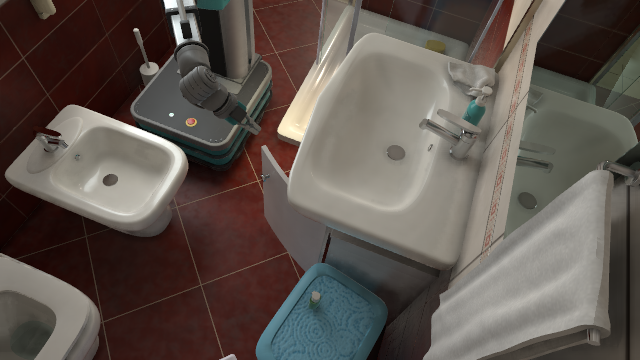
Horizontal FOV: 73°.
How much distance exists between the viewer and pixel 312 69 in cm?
244.6

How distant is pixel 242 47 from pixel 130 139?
24.29 inches

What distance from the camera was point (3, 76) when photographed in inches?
60.73

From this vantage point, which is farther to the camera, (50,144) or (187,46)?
(50,144)

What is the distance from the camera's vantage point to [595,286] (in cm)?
39.5

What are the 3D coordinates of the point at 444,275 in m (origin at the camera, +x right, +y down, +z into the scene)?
(0.333, 0.255, 1.159)

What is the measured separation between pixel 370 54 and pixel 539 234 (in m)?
0.997

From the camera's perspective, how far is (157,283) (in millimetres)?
1813

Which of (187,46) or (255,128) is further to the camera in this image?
(255,128)

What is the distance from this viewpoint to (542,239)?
20.62 inches

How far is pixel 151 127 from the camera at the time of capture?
1.924 meters

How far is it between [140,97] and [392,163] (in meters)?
1.248

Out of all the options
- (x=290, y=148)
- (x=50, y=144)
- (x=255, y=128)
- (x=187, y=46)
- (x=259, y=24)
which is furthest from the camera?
(x=259, y=24)

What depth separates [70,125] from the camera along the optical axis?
66.99 inches

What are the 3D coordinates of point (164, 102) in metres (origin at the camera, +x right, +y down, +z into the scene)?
(-0.702, -0.350, 1.958)

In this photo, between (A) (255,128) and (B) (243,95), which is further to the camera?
(B) (243,95)

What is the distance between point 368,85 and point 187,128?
34.84 inches

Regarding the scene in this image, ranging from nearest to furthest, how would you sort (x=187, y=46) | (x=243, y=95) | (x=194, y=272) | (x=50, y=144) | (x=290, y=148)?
(x=187, y=46), (x=50, y=144), (x=194, y=272), (x=243, y=95), (x=290, y=148)

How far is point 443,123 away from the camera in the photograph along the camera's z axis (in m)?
1.292

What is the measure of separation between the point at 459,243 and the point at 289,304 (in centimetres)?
52.9

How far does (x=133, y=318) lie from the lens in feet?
5.691

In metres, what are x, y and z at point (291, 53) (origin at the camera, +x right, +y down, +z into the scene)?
(-0.168, -0.748, 2.565)

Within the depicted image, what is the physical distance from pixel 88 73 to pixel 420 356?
5.891ft
